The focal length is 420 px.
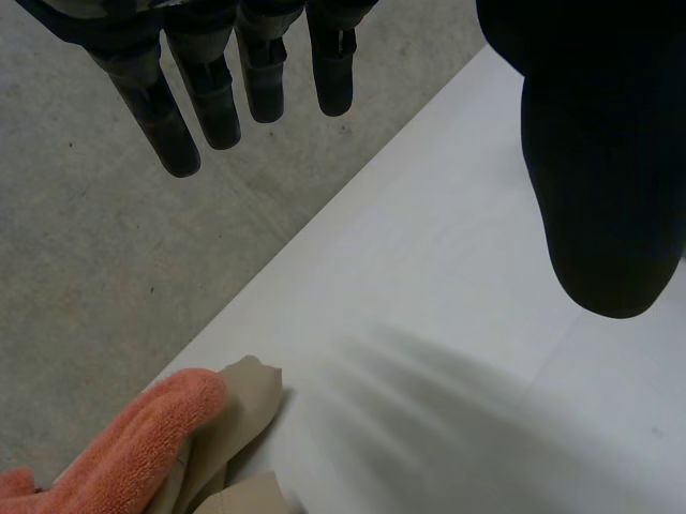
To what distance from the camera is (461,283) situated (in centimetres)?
32.4

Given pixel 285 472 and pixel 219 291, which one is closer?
pixel 285 472

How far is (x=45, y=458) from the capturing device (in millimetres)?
593

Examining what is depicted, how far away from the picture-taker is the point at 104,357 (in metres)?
0.615

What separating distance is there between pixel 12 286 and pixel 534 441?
25.37 inches

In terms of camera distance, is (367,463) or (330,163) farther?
(330,163)

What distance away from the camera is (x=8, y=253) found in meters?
0.552

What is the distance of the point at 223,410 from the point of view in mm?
311

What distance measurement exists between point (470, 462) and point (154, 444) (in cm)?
16.8

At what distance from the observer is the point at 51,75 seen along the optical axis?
0.555m

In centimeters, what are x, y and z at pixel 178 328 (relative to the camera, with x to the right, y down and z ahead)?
(-26.0, 10.6, 65.8)

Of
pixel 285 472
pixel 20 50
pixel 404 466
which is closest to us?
pixel 404 466

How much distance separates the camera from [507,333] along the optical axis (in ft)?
0.849

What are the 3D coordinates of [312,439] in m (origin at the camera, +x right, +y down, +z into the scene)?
(-0.023, 0.128, 0.299)

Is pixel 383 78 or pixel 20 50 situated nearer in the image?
pixel 20 50

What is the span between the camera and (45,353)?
1.906 ft

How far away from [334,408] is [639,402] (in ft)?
0.630

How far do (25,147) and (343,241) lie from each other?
0.438m

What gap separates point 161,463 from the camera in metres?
0.229

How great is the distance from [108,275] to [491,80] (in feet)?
2.136

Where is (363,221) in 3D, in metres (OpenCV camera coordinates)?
(0.026, -0.052, 0.556)

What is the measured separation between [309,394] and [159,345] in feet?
1.313

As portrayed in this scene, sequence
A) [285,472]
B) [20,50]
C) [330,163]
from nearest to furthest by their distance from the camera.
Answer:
1. [285,472]
2. [20,50]
3. [330,163]
